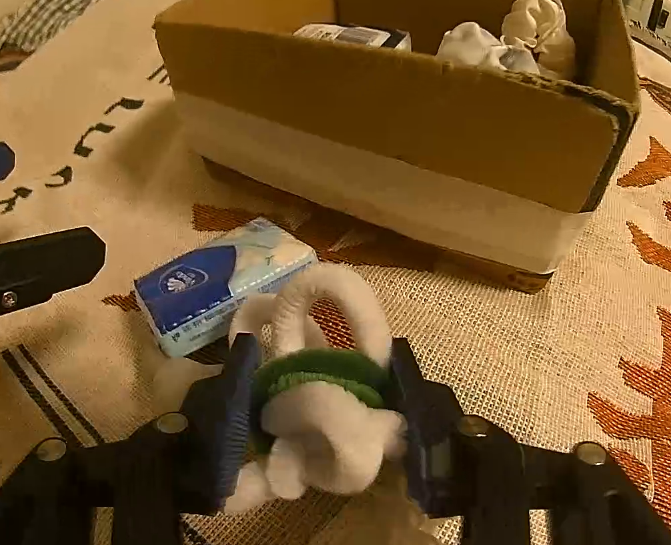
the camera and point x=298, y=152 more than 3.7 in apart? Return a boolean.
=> true
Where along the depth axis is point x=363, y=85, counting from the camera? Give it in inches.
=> 5.2 in
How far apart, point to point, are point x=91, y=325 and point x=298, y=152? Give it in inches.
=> 5.6 in
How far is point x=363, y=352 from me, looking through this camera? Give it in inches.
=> 4.3 in
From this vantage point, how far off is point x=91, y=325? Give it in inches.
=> 7.5 in
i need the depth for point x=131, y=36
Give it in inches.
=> 13.3 in
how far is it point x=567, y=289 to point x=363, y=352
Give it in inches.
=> 5.3 in
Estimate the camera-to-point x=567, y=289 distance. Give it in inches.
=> 7.3 in
